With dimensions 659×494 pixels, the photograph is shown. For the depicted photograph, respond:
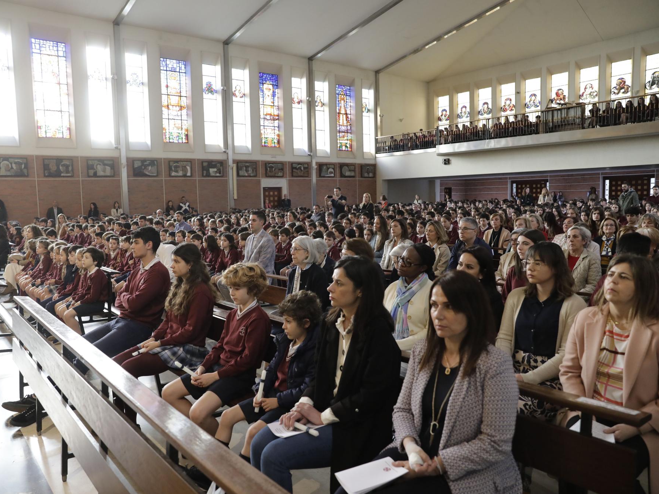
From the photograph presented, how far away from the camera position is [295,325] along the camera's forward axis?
2.73m

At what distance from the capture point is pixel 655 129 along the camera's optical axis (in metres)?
15.6

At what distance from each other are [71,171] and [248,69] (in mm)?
8800

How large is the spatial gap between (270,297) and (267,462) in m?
3.22

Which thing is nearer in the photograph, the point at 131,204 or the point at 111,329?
the point at 111,329

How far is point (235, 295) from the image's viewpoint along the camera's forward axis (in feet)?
10.4

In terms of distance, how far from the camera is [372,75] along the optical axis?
86.0 ft

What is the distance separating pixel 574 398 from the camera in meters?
1.83

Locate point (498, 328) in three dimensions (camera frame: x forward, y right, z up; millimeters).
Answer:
(3248, 1108, -538)

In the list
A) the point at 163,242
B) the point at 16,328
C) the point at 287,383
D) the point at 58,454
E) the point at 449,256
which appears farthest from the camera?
the point at 163,242

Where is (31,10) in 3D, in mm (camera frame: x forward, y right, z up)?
(16677, -10384, 8225)

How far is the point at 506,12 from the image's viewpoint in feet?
73.2

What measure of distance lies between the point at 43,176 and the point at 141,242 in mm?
16187

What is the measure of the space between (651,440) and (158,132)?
66.7ft

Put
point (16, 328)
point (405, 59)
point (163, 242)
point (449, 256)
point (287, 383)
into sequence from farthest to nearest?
point (405, 59) → point (163, 242) → point (449, 256) → point (16, 328) → point (287, 383)

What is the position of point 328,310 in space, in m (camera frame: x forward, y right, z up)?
(2.67, -0.01, -0.34)

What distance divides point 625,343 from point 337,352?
133cm

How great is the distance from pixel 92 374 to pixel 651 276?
459 cm

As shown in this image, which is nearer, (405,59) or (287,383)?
(287,383)

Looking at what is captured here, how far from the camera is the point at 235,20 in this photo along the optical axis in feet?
63.7

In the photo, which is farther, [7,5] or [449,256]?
[7,5]

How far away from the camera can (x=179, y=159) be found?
20.5 metres

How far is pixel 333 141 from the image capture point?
988 inches
